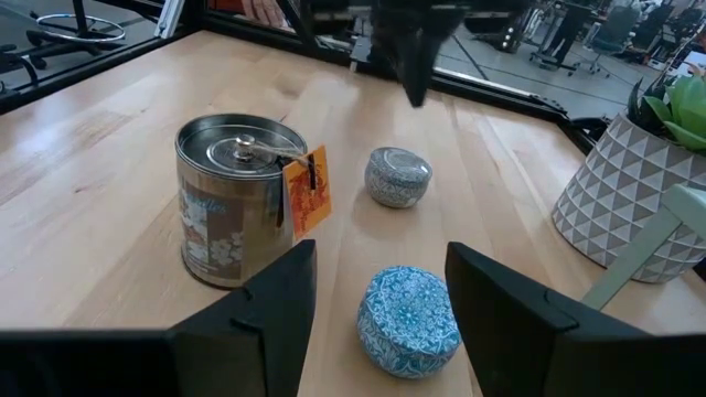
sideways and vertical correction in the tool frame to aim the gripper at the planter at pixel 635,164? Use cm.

Right 23.8 centimeters, down 2.8 centimeters.

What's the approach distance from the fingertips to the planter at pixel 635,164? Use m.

0.205 meters.

